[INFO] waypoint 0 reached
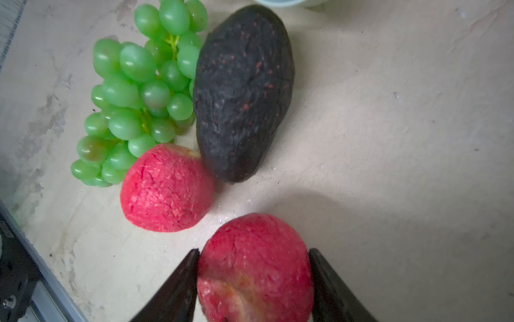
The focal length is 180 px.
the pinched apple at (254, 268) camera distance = 0.07 m
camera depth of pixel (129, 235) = 0.17 m
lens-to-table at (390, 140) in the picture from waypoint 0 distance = 0.11 m
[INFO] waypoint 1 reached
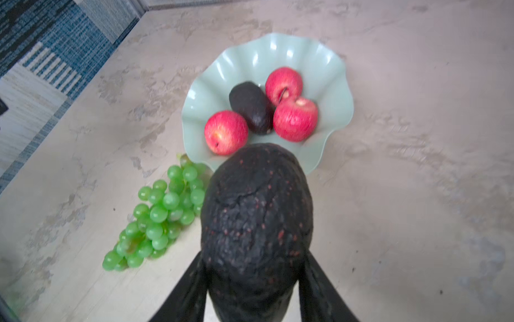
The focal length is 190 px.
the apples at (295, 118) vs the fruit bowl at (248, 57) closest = the apples
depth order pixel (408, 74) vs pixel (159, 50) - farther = pixel (159, 50)
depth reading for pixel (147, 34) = 0.53 m
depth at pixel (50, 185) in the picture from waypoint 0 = 0.23 m
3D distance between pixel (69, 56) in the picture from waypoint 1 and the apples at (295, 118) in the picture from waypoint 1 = 0.67 m
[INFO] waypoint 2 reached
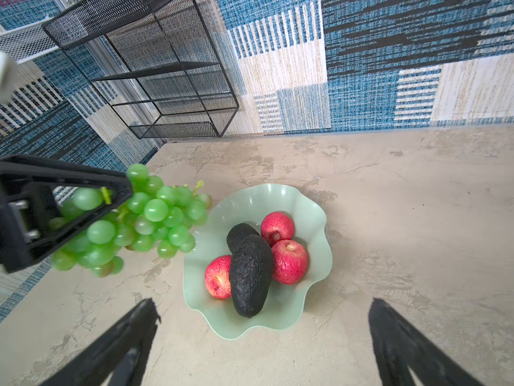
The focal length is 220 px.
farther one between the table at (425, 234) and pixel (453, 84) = pixel (453, 84)
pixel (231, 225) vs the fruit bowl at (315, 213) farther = pixel (231, 225)
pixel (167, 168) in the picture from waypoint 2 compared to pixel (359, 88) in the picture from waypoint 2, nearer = pixel (359, 88) in the picture from waypoint 2
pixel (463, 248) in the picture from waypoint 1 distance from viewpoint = 0.19 m
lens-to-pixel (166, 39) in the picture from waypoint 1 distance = 0.49 m
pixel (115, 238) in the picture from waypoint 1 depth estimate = 0.28 m
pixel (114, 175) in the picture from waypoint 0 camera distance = 0.15 m
